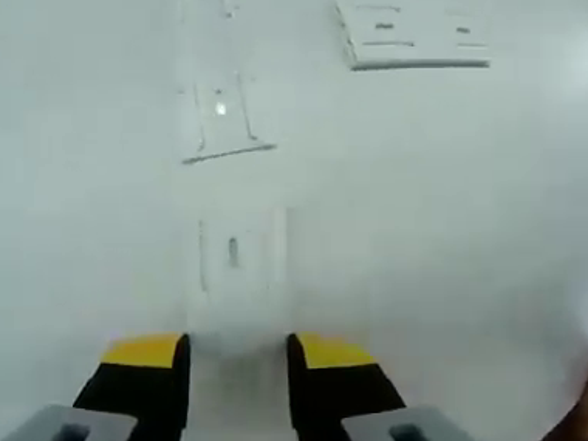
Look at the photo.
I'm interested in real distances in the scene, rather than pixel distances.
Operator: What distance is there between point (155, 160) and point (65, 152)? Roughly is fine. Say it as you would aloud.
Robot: Thirty-nine millimetres
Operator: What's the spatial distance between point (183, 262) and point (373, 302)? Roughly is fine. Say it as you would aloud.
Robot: Seventy-six millimetres
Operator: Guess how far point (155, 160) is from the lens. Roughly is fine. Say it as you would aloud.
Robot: One hundred ten millimetres
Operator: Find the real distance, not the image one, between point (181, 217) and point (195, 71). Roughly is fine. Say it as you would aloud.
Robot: Fifty-six millimetres
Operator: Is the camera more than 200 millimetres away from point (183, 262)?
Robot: No
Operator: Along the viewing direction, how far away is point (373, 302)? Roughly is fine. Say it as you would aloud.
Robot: One hundred twenty-seven millimetres
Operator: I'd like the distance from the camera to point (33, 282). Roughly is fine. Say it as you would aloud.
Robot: Ninety-nine millimetres
